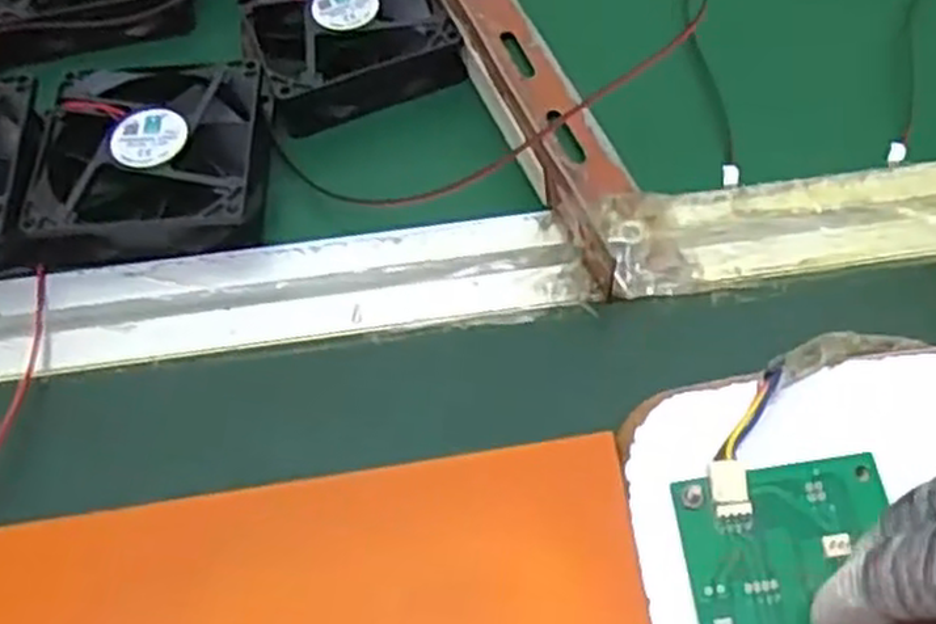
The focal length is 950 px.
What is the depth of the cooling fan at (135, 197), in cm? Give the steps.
Opposite edges: (33, 165), (269, 165)
True span: about 9.3 cm
Apparent span = 269 - 33 = 236 px
Depth = focal length * true span / apparent span = 950 * 9.3 / 236 = 37.4 cm
